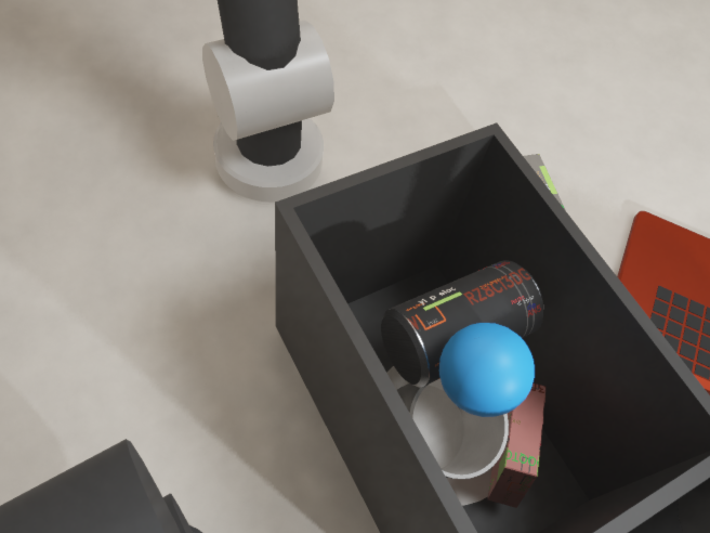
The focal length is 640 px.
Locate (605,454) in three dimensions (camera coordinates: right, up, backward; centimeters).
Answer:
(21.6, -16.2, -54.4)

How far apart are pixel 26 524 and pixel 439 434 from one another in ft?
1.287

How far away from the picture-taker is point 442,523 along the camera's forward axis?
0.388 metres

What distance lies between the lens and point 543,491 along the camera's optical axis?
59.7cm

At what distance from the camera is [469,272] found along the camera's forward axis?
64.5cm

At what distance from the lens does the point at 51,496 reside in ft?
0.919

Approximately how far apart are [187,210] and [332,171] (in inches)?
6.85

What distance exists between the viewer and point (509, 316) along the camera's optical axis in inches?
19.62

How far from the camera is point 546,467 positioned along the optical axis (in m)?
0.609

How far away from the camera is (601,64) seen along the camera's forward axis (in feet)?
2.972

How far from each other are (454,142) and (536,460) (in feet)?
0.870

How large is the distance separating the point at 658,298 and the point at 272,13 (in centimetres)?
50.7

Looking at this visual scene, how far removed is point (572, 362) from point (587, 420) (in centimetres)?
5.7

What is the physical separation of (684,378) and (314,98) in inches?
16.20

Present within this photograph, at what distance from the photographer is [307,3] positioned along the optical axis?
2.956 ft

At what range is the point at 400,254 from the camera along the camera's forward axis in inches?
24.86

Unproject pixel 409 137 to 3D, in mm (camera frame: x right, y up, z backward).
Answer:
(69, 162, -800)

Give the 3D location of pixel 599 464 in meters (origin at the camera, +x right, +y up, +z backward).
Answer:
(0.216, -0.175, -0.559)
